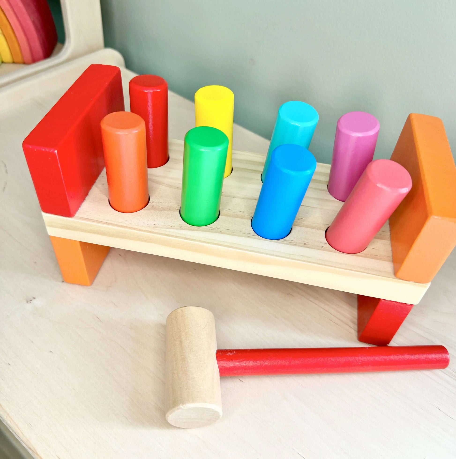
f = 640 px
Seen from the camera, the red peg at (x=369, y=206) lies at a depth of 36 cm.
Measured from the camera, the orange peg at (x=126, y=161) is 37 cm away.
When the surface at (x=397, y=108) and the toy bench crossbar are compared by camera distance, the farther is the surface at (x=397, y=108).
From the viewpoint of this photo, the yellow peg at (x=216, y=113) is 39 cm away.
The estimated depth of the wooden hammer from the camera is 36 cm.
